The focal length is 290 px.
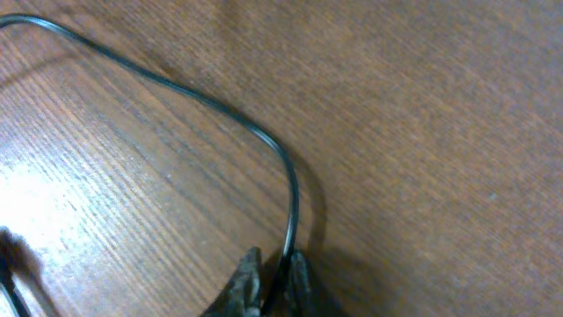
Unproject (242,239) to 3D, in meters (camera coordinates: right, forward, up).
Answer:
(-0.013, 0.102, -0.029)

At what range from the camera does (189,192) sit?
0.107 meters

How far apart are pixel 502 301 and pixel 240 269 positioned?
0.288ft

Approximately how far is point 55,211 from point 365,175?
0.117 meters

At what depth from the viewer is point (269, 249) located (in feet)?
0.331

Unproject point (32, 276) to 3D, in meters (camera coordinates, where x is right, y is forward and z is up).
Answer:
(-0.089, 0.102, -0.043)

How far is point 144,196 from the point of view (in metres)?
0.107

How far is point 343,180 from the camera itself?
0.105 m

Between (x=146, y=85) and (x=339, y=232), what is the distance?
0.097 metres

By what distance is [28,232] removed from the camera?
10.6 cm

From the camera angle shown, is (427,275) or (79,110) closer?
(427,275)

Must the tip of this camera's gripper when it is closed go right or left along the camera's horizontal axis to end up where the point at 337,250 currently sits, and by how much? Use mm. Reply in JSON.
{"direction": "right", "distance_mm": 21}

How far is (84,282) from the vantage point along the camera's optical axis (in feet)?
0.330

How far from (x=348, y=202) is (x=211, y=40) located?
3.47 inches

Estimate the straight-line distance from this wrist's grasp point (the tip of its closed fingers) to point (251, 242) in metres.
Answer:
0.013

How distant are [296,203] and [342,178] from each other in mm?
19

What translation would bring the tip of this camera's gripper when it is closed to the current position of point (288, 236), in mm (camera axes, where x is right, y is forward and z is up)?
(3, 6, 7)

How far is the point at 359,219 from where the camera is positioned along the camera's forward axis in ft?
0.334

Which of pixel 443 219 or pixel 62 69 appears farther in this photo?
pixel 62 69

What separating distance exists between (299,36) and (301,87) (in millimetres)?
24

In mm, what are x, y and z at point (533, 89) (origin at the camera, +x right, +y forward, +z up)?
(100, 111, 27)

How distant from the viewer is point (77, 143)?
113mm

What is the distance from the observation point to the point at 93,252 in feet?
0.338

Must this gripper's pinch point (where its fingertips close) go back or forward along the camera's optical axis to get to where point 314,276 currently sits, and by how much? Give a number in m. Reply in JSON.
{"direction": "back", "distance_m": 0.024}

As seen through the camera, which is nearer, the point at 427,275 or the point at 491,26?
the point at 427,275
